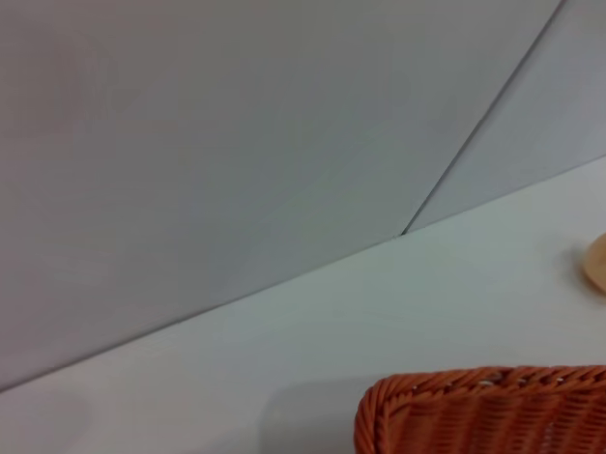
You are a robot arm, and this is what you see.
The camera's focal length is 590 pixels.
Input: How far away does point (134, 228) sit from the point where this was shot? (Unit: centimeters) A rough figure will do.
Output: 29 centimeters
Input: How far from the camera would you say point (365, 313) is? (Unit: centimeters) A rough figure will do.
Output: 43 centimeters
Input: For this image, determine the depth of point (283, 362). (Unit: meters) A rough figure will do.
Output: 0.39 meters
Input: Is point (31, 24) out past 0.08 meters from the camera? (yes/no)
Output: yes
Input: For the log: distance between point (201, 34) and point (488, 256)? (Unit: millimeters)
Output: 358 millimeters
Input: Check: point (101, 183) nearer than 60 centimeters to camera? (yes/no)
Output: yes
